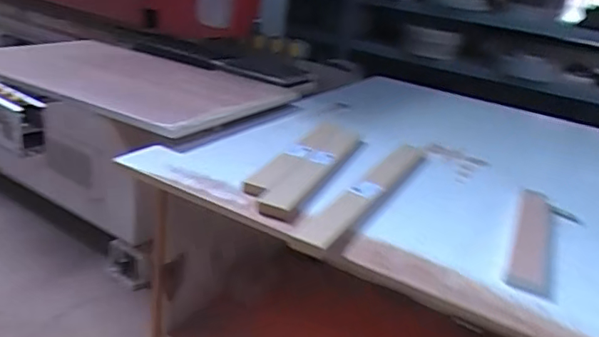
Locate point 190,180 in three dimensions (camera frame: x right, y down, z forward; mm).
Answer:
(-179, 19, 846)

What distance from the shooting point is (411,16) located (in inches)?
103.30

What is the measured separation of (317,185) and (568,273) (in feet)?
1.28

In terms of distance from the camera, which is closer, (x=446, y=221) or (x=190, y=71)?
(x=446, y=221)

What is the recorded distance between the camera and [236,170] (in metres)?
1.00

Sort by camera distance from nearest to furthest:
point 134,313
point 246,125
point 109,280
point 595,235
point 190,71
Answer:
1. point 595,235
2. point 246,125
3. point 190,71
4. point 134,313
5. point 109,280

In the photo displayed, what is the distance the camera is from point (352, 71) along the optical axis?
163.6 cm

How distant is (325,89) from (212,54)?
0.34 m

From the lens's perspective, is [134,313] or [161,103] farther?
[134,313]

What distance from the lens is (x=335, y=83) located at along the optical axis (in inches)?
60.67

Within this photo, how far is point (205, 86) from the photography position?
4.062 feet

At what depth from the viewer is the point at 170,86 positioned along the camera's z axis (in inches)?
48.51

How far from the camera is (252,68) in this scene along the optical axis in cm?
139.8

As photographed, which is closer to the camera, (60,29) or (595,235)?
(595,235)

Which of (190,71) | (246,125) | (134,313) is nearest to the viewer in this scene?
(246,125)

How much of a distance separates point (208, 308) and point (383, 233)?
538mm

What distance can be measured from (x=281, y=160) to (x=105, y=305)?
3.920ft

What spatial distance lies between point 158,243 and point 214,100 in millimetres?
925

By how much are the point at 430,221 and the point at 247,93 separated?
1.973 ft

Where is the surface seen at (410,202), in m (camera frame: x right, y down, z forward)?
(0.184, 0.056, 0.861)

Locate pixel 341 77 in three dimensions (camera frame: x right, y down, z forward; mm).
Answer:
(126, -275, 1566)

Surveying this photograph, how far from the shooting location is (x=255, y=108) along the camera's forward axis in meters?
1.16

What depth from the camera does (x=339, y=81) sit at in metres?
1.55
